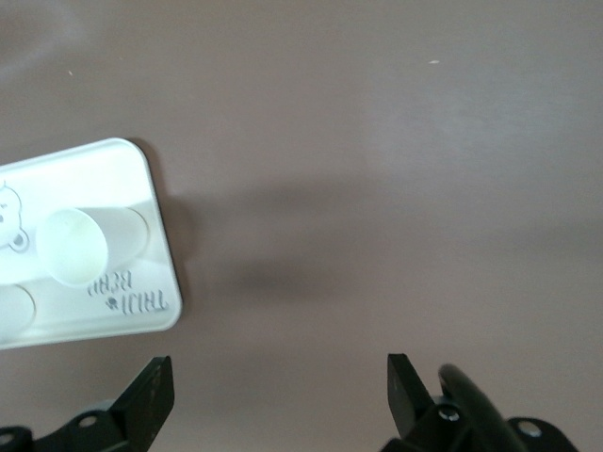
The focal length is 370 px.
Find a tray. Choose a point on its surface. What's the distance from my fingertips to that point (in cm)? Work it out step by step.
Where the fingertips would meet: pixel (279, 360), depth ≈ 16.4 cm
Tray: pixel (123, 180), depth ≈ 40.5 cm
Ahead = object depth - fingertip depth = 40.5 - 16.4 = 24.1 cm
Right of the fingertips ≈ -19.0 cm
Down from the fingertips ≈ -11.2 cm
Distance = √(ahead² + right² + down²) = √(24.1² + (-19.0)² + (-11.2)²) = 32.7 cm
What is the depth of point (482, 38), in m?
0.321
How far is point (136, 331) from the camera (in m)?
0.443
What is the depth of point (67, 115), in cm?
40.9
